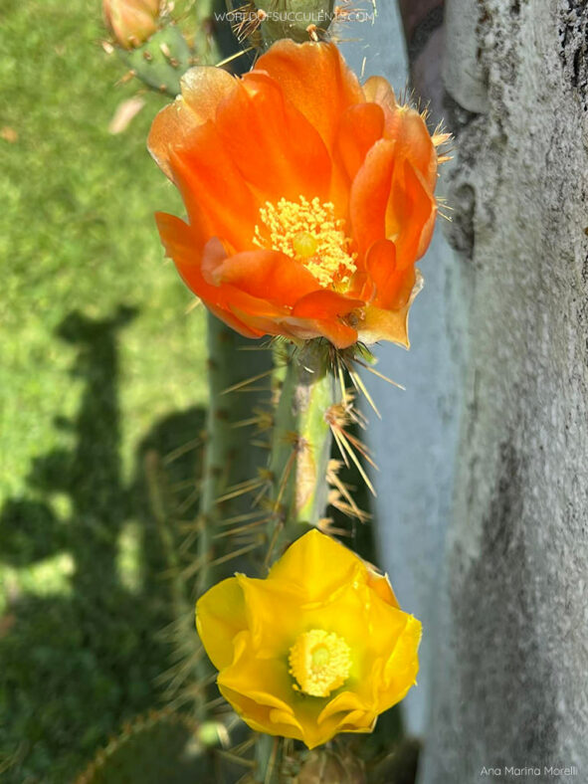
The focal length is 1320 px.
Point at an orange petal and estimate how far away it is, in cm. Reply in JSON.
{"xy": [273, 142], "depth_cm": 40.4}
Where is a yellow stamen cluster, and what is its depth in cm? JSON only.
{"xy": [308, 238], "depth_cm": 41.0}
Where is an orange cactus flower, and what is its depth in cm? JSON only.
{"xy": [297, 195], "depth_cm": 41.8}
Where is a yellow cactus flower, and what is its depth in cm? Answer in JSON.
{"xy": [309, 644], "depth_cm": 41.4}
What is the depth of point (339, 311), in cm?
37.8
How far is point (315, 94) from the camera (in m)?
0.402
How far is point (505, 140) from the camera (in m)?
0.490
